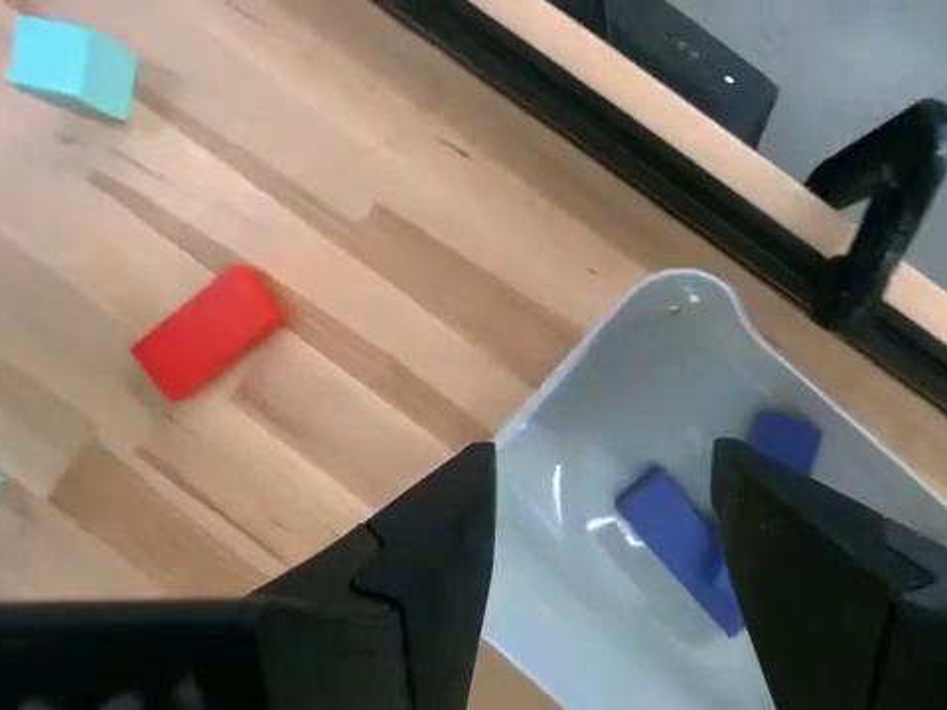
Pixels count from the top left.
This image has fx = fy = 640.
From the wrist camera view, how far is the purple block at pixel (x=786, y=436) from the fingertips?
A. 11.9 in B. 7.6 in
B. 7.6 in
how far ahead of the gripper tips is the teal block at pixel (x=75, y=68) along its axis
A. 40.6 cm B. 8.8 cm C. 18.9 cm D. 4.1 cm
C. 18.9 cm
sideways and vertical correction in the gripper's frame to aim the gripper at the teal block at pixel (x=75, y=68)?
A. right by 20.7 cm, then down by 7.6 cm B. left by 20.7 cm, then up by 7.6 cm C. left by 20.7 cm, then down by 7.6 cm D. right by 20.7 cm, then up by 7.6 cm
B. left by 20.7 cm, then up by 7.6 cm
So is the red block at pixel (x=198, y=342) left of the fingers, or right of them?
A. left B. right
A. left
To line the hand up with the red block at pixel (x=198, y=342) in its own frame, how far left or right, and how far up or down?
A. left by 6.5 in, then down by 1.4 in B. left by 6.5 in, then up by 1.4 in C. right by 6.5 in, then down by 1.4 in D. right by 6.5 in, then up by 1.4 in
A. left by 6.5 in, then down by 1.4 in
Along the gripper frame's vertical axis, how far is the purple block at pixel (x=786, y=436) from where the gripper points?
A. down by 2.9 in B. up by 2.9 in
A. down by 2.9 in
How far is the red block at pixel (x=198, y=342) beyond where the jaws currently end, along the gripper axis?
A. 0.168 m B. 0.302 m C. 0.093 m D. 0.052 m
A. 0.168 m
